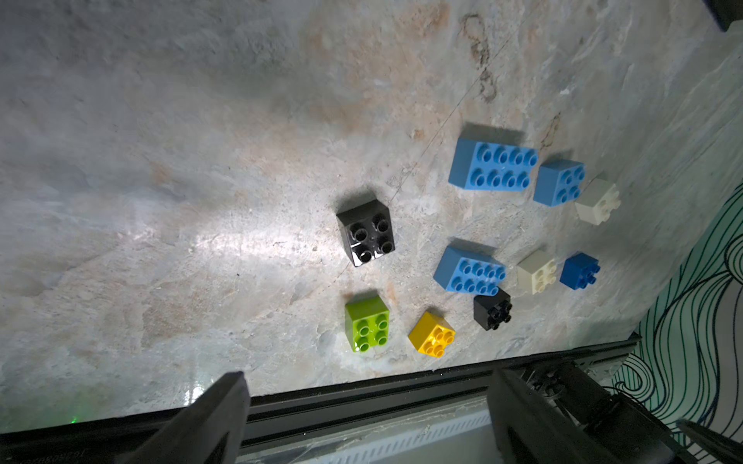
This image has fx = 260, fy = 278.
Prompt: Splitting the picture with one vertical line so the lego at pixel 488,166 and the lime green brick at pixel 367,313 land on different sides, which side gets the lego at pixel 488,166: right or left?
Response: right

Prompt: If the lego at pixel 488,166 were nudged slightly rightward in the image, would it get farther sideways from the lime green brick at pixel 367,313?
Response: yes

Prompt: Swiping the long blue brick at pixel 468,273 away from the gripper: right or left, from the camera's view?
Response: right

